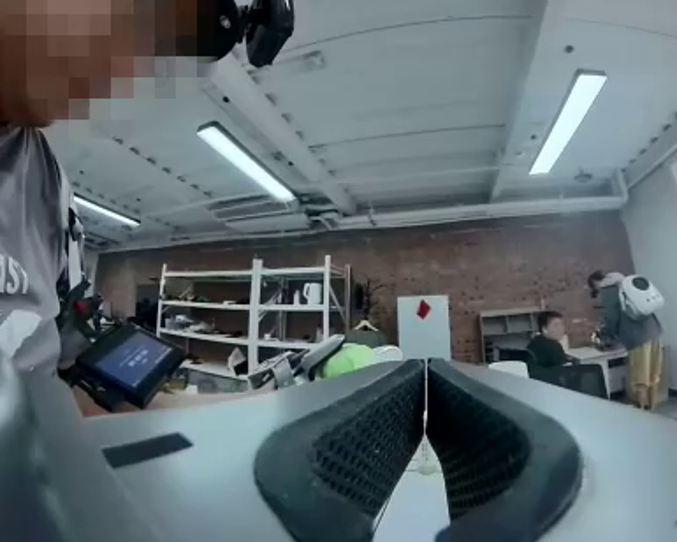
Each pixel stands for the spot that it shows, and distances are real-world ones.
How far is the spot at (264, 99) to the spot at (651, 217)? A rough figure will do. 14 ft
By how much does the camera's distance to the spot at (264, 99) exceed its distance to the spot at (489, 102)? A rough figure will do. 1 ft
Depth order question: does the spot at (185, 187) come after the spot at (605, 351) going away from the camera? Yes
